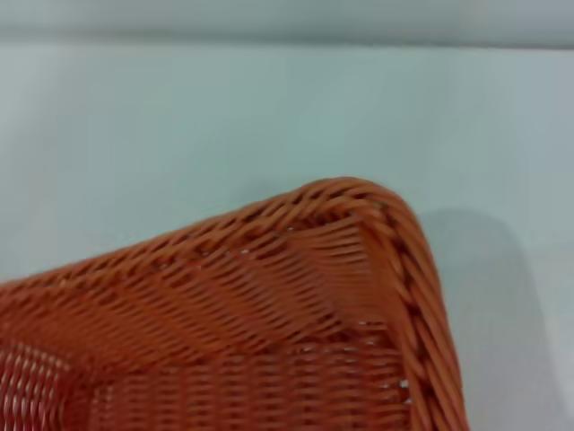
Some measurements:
<question>Depth of the table near x=180, y=118 from the viewer in centimetres? Answer in a sentence.</question>
<answer>Looking through the camera, the table near x=180, y=118 is about 41.2 centimeters away.</answer>
<question>Now find how far the surface at x=466, y=53 is from the surface at x=543, y=237. I need it in centimetres. Answer in a sentence.</question>
<answer>The distance of the surface at x=543, y=237 from the surface at x=466, y=53 is about 13.9 centimeters.</answer>
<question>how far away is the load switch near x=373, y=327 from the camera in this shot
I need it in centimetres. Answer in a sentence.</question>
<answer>I can't find the load switch in this picture.</answer>
<question>Please compare the surface at x=508, y=282 and the surface at x=183, y=94 and say which is nearer to the camera. Answer in a sentence.</question>
<answer>Of the surface at x=508, y=282 and the surface at x=183, y=94, the lower depth value goes to the surface at x=508, y=282.</answer>
